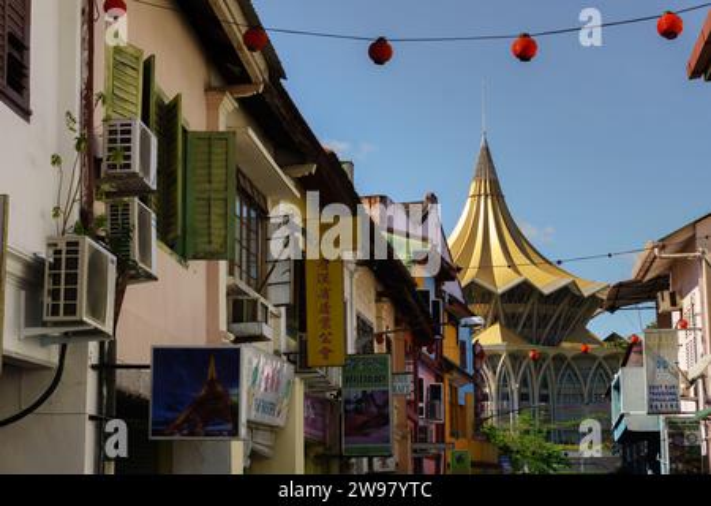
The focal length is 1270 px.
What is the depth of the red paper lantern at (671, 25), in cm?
1258.6
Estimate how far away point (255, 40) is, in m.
13.023
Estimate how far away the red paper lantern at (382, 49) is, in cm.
1277.3
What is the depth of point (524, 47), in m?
12.773
